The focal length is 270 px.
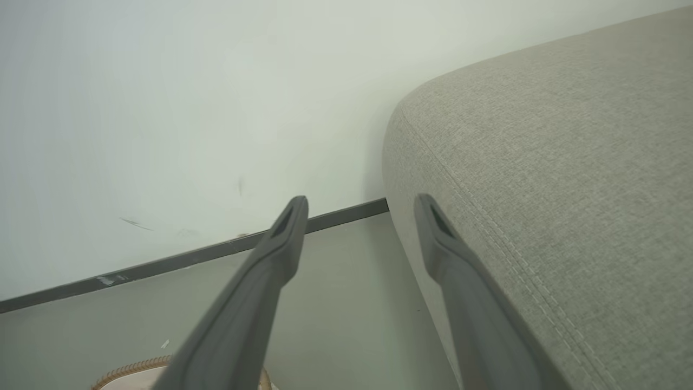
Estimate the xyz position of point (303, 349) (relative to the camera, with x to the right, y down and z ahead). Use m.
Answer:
(-0.077, 0.272, 0.464)

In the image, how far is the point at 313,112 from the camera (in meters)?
0.456

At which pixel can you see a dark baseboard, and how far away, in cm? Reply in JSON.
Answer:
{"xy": [190, 254], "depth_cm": 64.8}

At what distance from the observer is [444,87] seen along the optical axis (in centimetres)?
31.4

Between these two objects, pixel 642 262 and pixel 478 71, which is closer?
pixel 642 262

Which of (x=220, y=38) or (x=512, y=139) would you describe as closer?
(x=512, y=139)

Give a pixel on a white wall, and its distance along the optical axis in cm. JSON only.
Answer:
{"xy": [162, 109], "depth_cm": 41.5}

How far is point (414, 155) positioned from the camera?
0.288m

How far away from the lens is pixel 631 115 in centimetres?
18.1

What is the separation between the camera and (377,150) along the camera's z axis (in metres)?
0.529

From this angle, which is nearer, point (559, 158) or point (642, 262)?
point (642, 262)

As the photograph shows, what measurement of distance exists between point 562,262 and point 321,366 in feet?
1.362

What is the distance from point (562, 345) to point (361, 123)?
0.415m

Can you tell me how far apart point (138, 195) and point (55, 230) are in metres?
0.228

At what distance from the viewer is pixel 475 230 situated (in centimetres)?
19.7

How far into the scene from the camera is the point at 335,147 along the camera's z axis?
0.510 m

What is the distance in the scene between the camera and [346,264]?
1.874ft

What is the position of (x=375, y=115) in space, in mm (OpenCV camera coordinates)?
(51, -142, 476)

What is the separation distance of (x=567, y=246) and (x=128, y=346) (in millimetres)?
756
